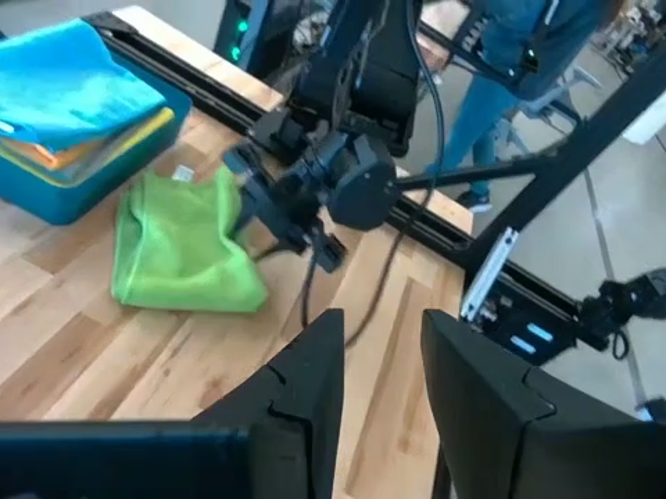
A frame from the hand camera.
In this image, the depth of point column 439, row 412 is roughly 91 millimetres.
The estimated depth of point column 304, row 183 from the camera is 478 millimetres.
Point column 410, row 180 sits 686 millimetres from the camera.
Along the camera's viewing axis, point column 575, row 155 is 572 millimetres out.
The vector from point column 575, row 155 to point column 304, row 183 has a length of 362 millimetres.
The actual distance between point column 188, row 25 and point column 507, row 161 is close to 2652 millimetres.
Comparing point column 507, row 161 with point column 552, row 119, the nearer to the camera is point column 507, row 161.
